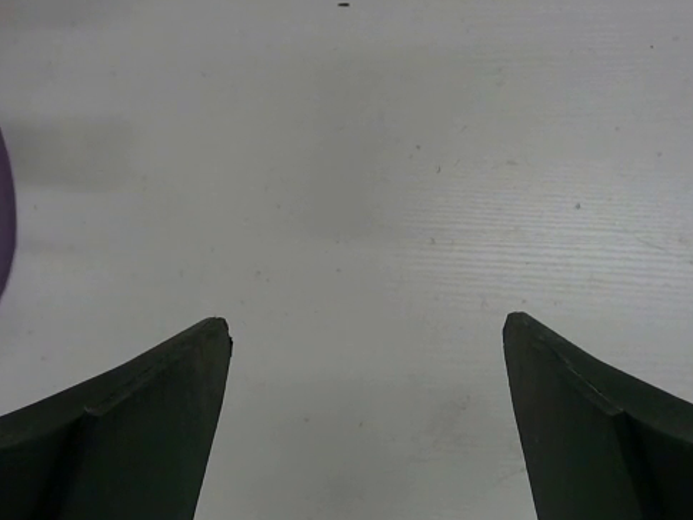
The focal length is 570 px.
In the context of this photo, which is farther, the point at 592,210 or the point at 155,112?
the point at 155,112

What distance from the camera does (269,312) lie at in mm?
354

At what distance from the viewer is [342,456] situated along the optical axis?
13.16 inches

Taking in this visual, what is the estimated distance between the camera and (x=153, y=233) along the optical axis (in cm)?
37.7

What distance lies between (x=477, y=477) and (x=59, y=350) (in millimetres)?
278

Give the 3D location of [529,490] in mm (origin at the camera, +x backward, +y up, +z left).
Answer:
(-310, -129, -102)

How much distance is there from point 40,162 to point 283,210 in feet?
0.593

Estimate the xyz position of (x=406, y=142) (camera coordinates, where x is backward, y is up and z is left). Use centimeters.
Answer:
(-34.8, 7.3, -3.7)

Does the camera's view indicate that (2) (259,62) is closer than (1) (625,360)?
No

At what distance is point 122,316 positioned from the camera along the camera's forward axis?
1.232 ft

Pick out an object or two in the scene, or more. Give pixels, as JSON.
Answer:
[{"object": "purple cable", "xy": [5, 195]}]

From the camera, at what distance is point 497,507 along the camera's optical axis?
0.312 meters

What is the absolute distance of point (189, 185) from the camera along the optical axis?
1.233 feet

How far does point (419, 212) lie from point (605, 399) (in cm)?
26.1

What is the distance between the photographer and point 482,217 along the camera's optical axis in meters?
0.332

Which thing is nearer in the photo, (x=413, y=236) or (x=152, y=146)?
(x=413, y=236)

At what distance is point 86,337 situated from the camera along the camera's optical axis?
1.244 ft

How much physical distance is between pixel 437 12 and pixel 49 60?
0.275m
